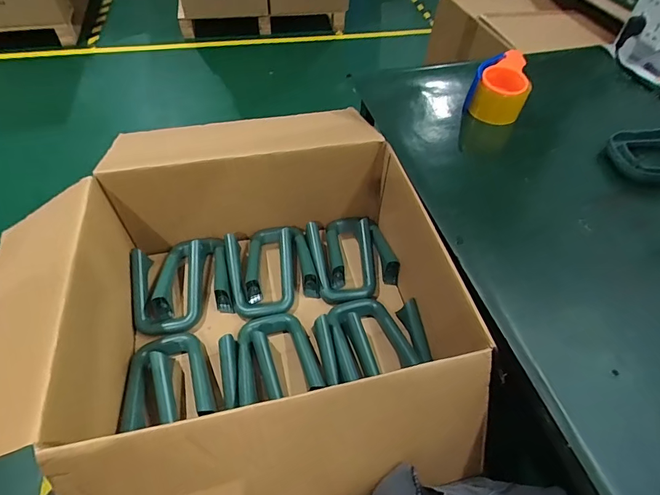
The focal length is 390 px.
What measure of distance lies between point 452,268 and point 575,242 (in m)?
0.335

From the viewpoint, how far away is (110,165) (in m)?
0.631

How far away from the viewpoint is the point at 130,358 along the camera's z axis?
61.5cm

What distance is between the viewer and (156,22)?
7.252 ft

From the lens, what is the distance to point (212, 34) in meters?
2.258

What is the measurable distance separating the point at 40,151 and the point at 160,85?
611 mm

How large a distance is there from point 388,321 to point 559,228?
375 mm

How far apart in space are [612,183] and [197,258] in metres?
0.707

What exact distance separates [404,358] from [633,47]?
2.565ft

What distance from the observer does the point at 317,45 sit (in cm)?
229.7

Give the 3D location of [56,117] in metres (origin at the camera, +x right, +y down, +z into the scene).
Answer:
(-1.229, -0.586, 1.761)

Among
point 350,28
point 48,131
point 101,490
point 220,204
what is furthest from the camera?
point 350,28

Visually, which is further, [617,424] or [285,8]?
[285,8]

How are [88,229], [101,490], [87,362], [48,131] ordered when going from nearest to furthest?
[101,490]
[87,362]
[88,229]
[48,131]

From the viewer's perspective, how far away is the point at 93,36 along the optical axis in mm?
2210

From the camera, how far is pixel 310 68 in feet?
6.462

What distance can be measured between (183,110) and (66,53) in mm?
738

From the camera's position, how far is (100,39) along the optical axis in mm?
2171

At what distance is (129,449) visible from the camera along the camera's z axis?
1.269 ft

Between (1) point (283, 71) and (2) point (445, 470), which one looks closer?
(2) point (445, 470)

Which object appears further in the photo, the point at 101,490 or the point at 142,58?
the point at 142,58

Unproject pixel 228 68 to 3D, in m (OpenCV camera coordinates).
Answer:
(-0.528, -0.932, 2.039)

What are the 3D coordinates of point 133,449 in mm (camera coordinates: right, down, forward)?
(-195, 200, 388)
